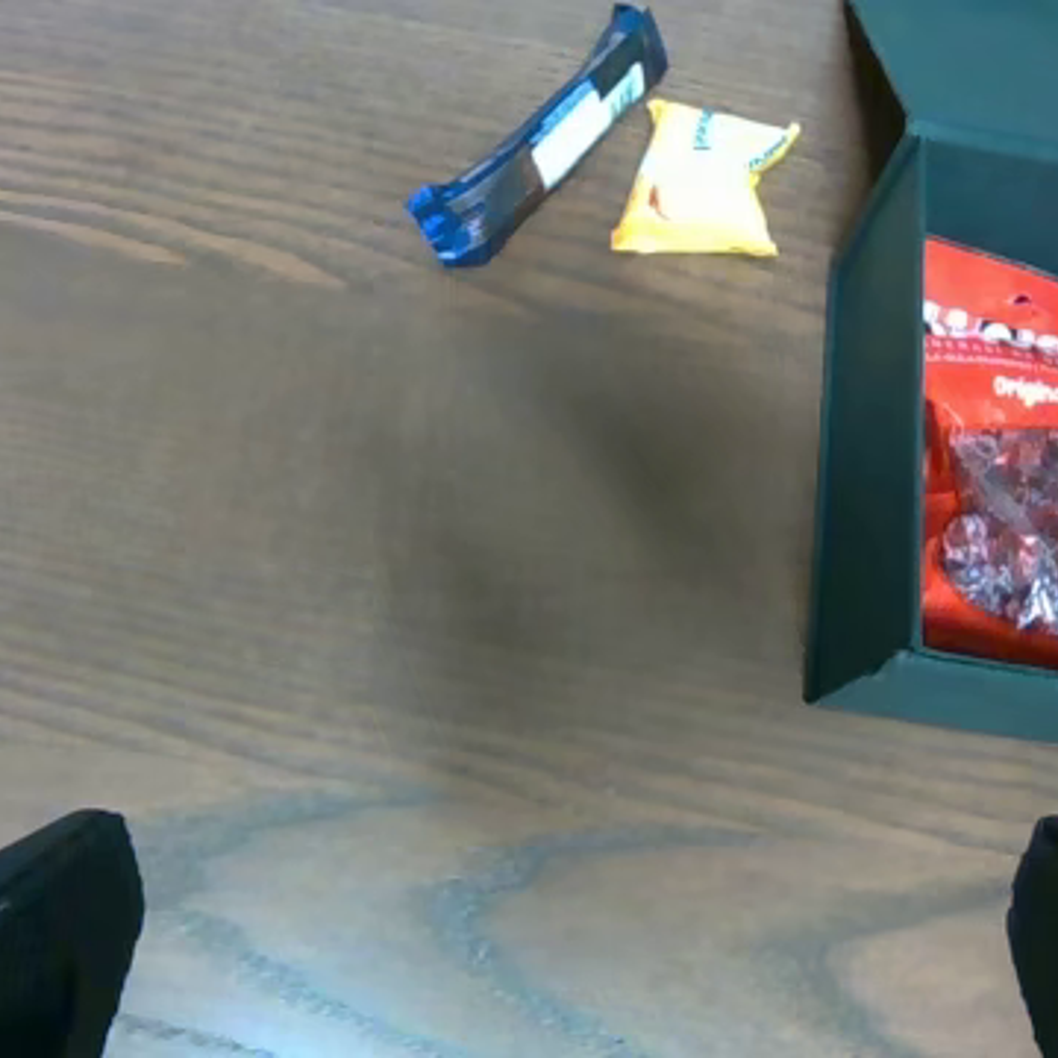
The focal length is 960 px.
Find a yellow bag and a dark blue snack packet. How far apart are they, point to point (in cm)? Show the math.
Yellow bag: pixel (695, 216), depth ≈ 36.4 cm
Dark blue snack packet: pixel (465, 210), depth ≈ 35.3 cm
Difference across the image ≈ 8.6 cm
Depth difference = 36.4 − 35.3 = 1.1 cm
Total distance = √(difference across the image² + depth difference²) = √(8.6² + 1.1²) = 8.7 cm
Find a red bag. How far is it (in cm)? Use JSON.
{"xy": [1027, 562], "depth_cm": 30.5}
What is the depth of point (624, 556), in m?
0.339
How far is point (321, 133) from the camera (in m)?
0.391
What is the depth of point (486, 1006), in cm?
28.6
